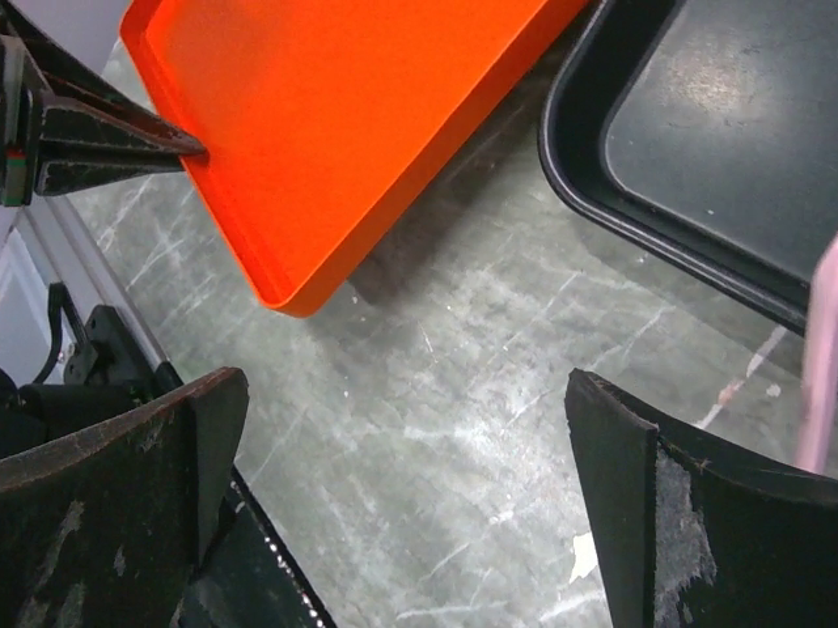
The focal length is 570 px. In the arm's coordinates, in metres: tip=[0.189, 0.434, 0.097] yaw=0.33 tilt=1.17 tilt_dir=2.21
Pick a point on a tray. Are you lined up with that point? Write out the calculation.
Tray: at (754, 121)
Going straight down, the gripper lands at: (542, 395)
Error right in the image ~ 0.080 m
Error up in the image ~ 0.086 m
Image right, in the arm's axes = (cos(yaw), sin(yaw)) = (cos(0.33), sin(0.33)) = (0.946, 0.324)
Image up, in the arm's axes = (-sin(yaw), cos(yaw)) = (-0.324, 0.946)
Move = error right * image right + error up * image up = 0.080 * (0.946, 0.324) + 0.086 * (-0.324, 0.946) = (0.048, 0.107) m
New position = tip + move = (0.189, 0.434) + (0.048, 0.107) = (0.237, 0.541) m
Distance to move = sqrt(0.048**2 + 0.107**2) = 0.117 m
Lined up (within 0.02 m)? 0.117 >= 0.02, so no
